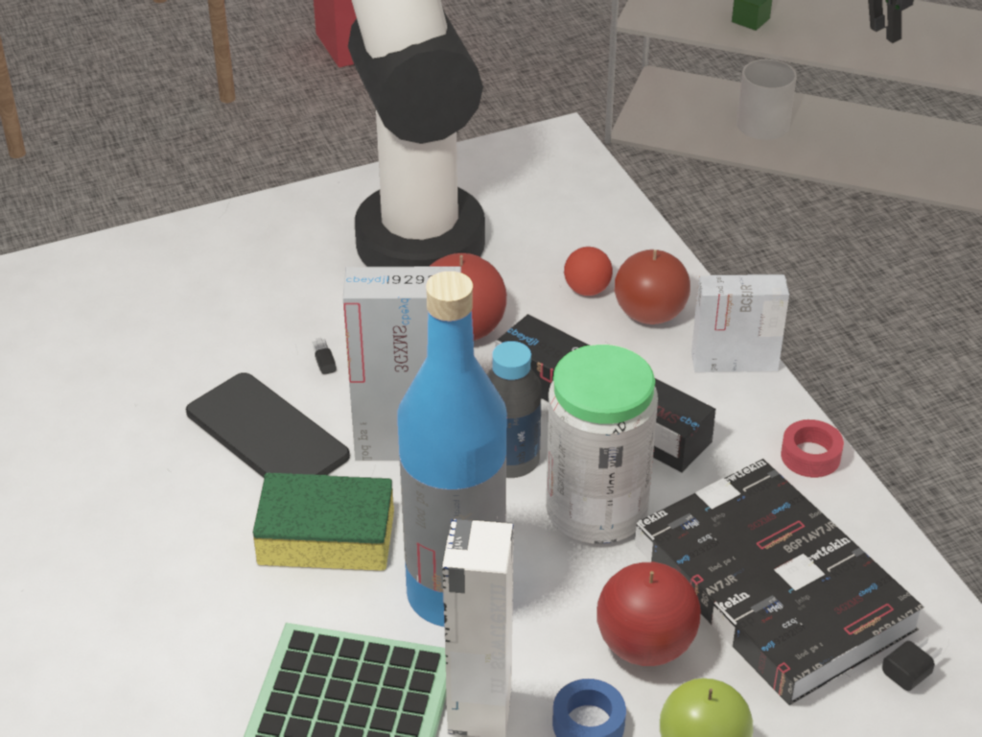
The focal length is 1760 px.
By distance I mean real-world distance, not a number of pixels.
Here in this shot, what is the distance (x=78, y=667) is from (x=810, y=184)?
6.326 feet

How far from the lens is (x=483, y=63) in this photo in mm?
3223

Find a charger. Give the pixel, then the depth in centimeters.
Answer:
[909,664], 127.1 centimeters

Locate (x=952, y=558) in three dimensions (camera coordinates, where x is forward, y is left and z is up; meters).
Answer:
(2.334, -0.611, -0.252)

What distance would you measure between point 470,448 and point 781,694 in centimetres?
29.6

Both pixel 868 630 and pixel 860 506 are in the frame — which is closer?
pixel 868 630

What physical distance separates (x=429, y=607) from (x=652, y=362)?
347 mm

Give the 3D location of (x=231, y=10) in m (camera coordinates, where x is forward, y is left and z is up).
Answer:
(3.363, 0.495, 0.683)

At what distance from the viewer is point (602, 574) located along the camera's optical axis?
4.460 ft

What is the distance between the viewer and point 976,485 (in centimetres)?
243.4

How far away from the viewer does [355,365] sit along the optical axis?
1.38m

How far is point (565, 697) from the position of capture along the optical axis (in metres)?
1.25

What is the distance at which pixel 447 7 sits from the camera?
3.37 meters

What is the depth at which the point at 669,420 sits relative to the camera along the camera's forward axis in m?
1.43

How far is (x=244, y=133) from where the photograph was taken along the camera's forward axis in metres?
3.06

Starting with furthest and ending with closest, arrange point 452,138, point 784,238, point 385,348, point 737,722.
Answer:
point 784,238 → point 452,138 → point 385,348 → point 737,722

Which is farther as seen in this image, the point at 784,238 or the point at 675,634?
the point at 784,238

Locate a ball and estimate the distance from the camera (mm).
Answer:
[588,271], 1575 mm

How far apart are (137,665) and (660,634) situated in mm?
383
